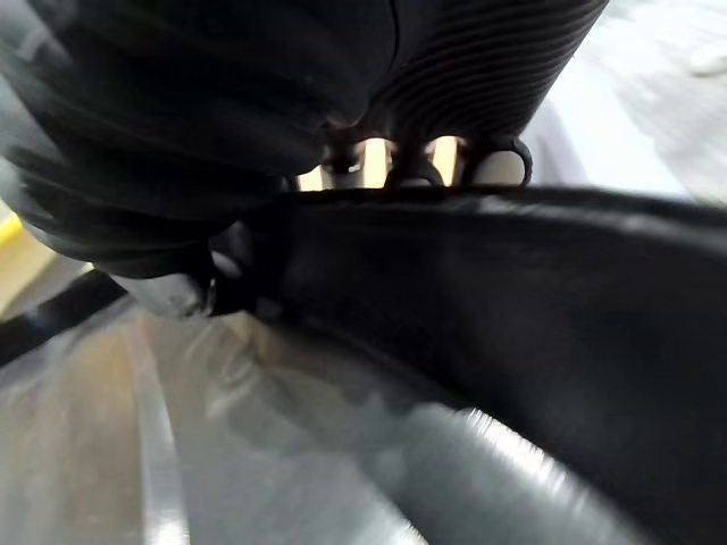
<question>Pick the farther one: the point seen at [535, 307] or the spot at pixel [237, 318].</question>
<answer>The spot at pixel [237, 318].</answer>
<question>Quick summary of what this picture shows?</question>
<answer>A blurry close-up of black, partly ribbed gripper parts up against a dark curved edge, with a shiny grey surface below.</answer>
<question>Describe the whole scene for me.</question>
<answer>The view is a blurry close-up dominated by black parts, with a ribbed black piece at the top and a wide black curved piece on the right. Below them is a shiny grey and brownish surface with bright reflections. The background at the upper right is pale and out of focus, and there's a bit of yellow at the left edge.</answer>
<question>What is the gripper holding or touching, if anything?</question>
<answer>Looks like a black curved edge</answer>
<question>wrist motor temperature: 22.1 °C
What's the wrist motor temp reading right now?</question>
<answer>The wrist motor is at 22.1 °C.</answer>
